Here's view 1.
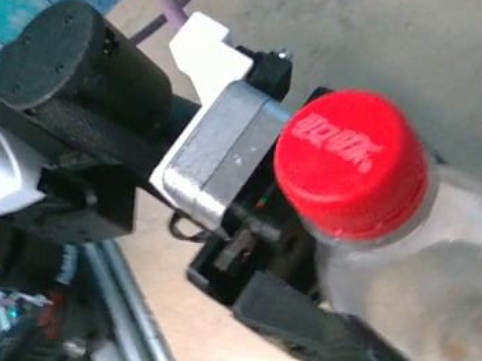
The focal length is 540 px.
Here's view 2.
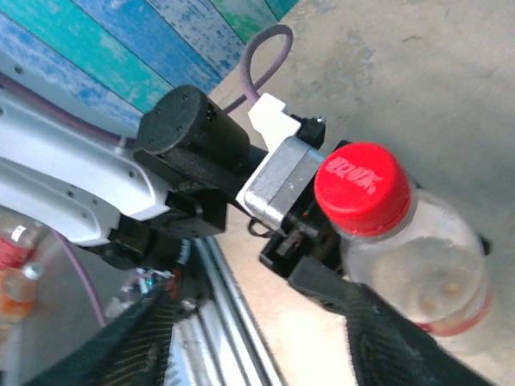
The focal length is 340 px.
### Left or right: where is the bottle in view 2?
right

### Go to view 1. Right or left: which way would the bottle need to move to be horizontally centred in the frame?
left

